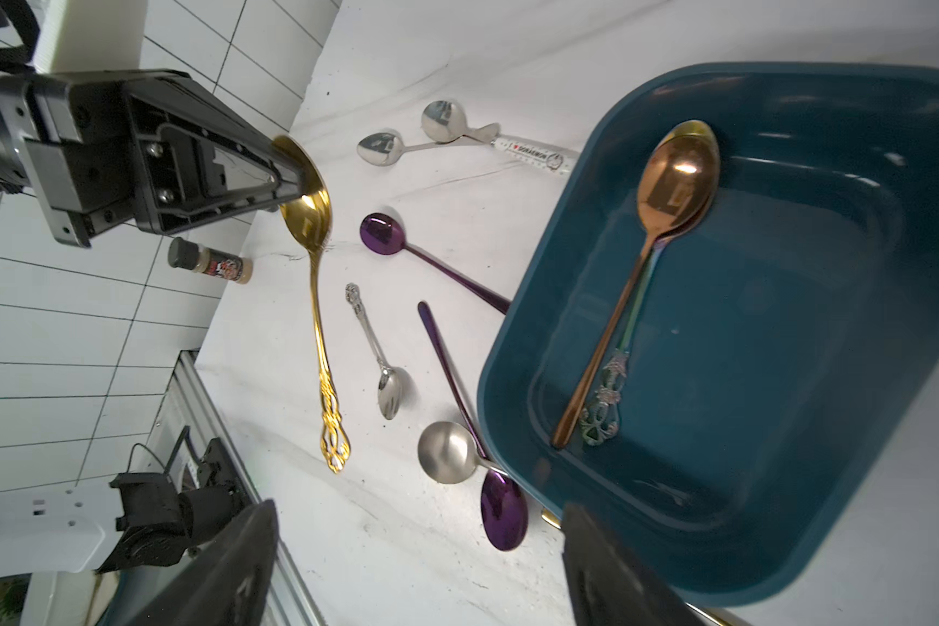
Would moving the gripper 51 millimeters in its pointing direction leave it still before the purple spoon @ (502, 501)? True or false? True.
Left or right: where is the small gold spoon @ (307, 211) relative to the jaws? Left.
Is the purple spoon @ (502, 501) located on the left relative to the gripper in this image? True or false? False.
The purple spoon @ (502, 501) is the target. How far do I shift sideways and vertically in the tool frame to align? Right: 6.3 centimeters, then down: 15.1 centimeters.
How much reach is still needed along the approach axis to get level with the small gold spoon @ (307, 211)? Around 12.7 centimeters.
